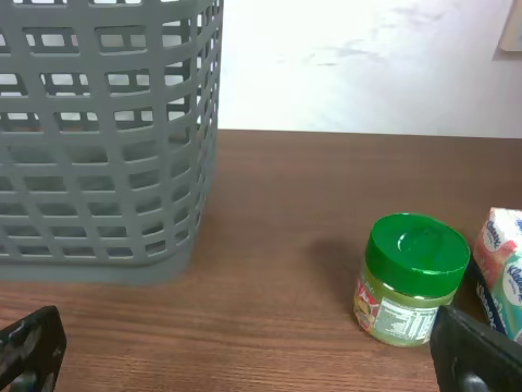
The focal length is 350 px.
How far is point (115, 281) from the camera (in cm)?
31.1
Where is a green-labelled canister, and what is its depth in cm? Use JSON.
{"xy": [418, 250], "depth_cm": 23.5}
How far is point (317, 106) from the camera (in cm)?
58.3
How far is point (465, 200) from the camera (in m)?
0.435
